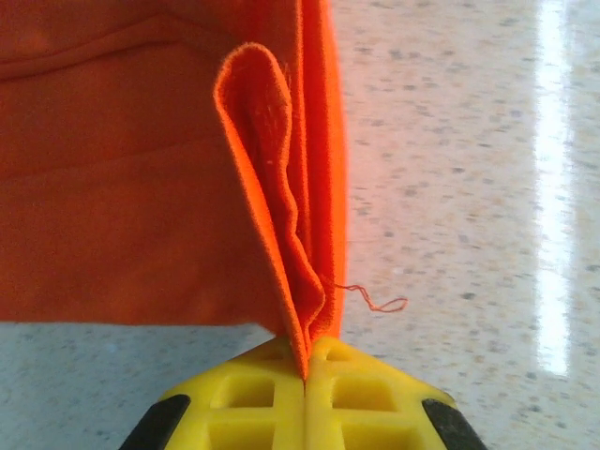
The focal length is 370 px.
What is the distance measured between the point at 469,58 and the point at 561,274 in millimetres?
110

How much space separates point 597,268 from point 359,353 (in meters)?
0.15

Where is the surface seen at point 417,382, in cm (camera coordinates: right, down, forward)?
(2.2, 3.0, 6.9)

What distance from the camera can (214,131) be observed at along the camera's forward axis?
0.20m

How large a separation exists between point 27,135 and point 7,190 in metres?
0.04

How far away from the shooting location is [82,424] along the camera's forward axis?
25.3 cm

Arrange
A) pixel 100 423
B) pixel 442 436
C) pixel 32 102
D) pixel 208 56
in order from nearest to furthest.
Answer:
pixel 442 436 → pixel 208 56 → pixel 32 102 → pixel 100 423

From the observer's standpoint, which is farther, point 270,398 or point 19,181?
point 19,181

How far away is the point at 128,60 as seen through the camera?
0.698 ft

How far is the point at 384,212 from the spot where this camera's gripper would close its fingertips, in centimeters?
11.0

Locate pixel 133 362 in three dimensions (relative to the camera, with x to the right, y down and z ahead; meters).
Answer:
(-0.109, 0.090, 0.236)

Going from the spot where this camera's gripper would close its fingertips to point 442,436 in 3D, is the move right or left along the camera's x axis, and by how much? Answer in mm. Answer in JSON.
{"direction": "right", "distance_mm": 20}

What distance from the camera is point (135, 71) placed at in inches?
8.36

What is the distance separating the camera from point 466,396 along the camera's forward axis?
184mm

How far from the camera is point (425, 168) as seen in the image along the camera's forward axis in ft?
0.59

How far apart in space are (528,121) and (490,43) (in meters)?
0.04

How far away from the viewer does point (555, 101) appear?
16.3 cm

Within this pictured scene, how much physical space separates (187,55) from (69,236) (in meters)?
0.14

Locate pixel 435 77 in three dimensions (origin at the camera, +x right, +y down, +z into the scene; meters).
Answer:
(0.065, -0.071, 0.175)

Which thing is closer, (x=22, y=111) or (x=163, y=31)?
(x=163, y=31)

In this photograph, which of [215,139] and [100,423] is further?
[100,423]

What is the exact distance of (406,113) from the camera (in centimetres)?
18.0

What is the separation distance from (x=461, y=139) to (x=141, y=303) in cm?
20.4

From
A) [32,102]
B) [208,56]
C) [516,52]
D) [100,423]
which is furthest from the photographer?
[100,423]

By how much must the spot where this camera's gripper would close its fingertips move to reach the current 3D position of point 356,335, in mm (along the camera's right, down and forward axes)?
(29, 25, 103)

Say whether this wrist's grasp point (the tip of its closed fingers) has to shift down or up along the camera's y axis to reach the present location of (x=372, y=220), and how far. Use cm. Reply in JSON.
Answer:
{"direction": "up", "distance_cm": 3.6}

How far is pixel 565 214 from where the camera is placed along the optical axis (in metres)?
0.17
